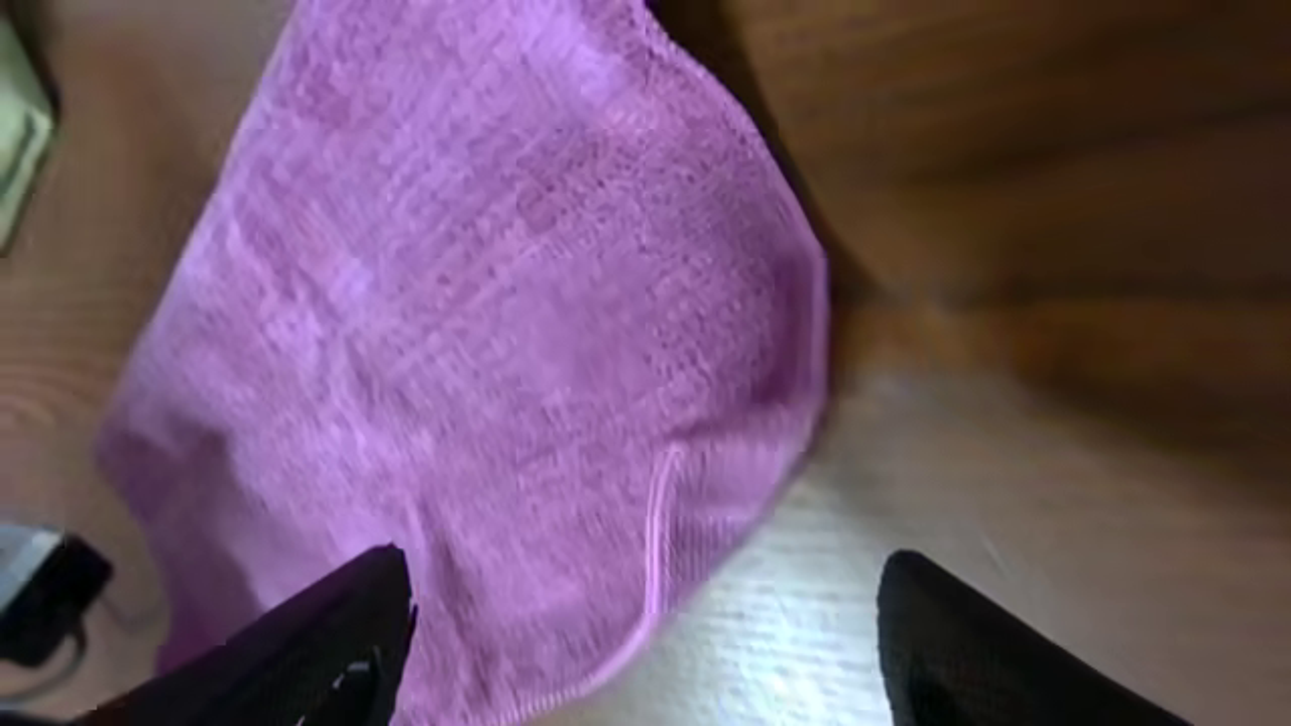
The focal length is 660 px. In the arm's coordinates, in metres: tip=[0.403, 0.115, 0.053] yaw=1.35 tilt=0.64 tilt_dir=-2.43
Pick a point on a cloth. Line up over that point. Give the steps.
Cloth: pixel (477, 366)
Going straight down, the gripper lands at: (789, 495)
Error right in the picture ≈ -0.092 m
Error up in the picture ≈ 0.026 m
Picture right, in the arm's axes = (cos(yaw), sin(yaw)) = (cos(1.35), sin(1.35)) = (0.219, 0.976)
Picture up, in the arm's axes = (-sin(yaw), cos(yaw)) = (-0.976, 0.219)
Move = error right × picture right + error up × picture up = -0.092 × (0.219, 0.976) + 0.026 × (-0.976, 0.219) = (-0.046, -0.084) m
Goal = tip + move = (0.403, 0.115) + (-0.046, -0.084) = (0.357, 0.031) m
Length of the move = √((-0.046)² + (-0.084)²) = 0.096 m
Already lined up (within 0.02 m)? 0.096 ≥ 0.02, so no
